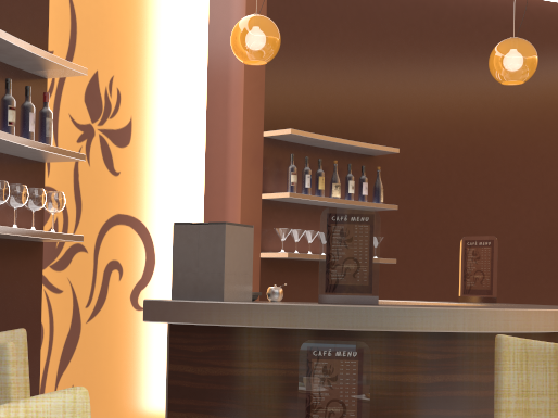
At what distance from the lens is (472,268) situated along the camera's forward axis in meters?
6.11

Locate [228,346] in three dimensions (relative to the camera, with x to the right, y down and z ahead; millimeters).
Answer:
(-210, 577, 4000)

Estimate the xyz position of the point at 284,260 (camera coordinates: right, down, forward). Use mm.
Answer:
(42, 378, 7123)

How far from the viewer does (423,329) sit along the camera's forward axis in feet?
13.0

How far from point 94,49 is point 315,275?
234 cm

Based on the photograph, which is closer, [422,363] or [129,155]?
[422,363]

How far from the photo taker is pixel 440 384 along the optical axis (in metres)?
4.01

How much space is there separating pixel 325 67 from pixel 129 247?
207 centimetres

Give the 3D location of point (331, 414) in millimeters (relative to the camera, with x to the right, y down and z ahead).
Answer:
(155, 600, 2803)

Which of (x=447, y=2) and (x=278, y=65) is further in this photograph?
(x=447, y=2)

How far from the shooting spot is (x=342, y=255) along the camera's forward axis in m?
4.18

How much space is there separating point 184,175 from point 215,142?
2.63ft

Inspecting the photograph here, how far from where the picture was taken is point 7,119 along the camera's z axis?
4.50m

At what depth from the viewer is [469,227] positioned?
8.51 metres

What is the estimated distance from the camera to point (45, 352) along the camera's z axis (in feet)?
19.9

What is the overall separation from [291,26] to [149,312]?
12.1ft

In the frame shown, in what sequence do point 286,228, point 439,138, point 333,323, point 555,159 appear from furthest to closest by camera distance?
1. point 555,159
2. point 439,138
3. point 286,228
4. point 333,323

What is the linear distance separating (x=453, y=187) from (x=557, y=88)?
1501 millimetres

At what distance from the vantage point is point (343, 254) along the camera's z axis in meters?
4.18

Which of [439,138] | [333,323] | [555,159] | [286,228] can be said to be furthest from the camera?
[555,159]

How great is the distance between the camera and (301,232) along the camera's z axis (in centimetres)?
700

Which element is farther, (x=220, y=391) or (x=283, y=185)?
(x=283, y=185)

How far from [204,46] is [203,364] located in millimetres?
4152
